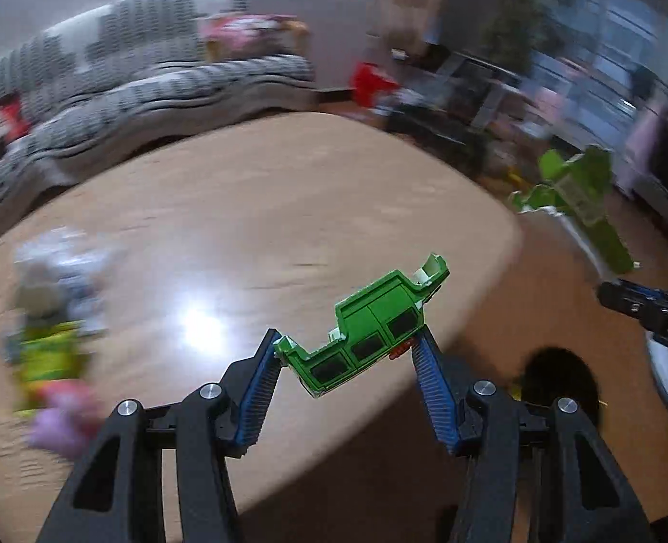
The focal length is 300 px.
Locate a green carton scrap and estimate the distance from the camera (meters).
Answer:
(373, 336), 0.099 meters

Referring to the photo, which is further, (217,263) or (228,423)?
(217,263)

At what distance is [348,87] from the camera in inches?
78.25

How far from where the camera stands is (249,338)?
229 mm

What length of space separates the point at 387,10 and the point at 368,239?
2.358 metres

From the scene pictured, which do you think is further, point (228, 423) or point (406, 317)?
point (406, 317)

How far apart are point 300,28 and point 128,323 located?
1.206 m

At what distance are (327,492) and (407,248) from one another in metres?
0.248

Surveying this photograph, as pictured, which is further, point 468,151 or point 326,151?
point 468,151

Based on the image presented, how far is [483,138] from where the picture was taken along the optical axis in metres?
1.130

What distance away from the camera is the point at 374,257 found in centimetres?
30.0

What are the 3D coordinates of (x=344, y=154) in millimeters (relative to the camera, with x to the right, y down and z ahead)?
(16, -190, 454)

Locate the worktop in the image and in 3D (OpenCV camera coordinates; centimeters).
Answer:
[257,217], at (-8.9, -6.1, 32.9)

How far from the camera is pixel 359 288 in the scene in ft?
0.889

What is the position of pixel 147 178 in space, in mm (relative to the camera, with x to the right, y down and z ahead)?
(-292, -141, 378)

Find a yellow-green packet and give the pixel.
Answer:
(48, 361)

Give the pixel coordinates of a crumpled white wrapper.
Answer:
[62,256]

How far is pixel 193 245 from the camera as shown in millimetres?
292

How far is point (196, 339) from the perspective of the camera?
0.725 feet

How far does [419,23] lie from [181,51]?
5.694 feet

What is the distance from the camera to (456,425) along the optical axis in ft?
0.212
